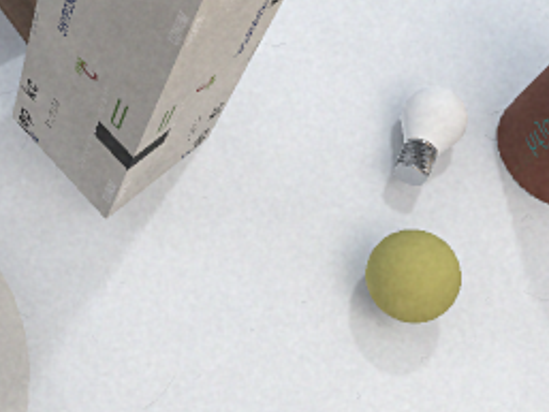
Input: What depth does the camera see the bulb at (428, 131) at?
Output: Estimated at 602 mm.
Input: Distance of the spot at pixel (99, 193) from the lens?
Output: About 548 mm.
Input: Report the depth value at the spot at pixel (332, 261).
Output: Roughly 588 mm from the viewpoint.
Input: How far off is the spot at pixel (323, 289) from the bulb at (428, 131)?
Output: approx 94 mm
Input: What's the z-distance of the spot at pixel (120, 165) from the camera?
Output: Its depth is about 514 mm.
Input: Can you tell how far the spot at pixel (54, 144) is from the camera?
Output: Estimated at 551 mm.
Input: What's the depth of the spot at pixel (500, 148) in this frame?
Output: The depth is 633 mm.
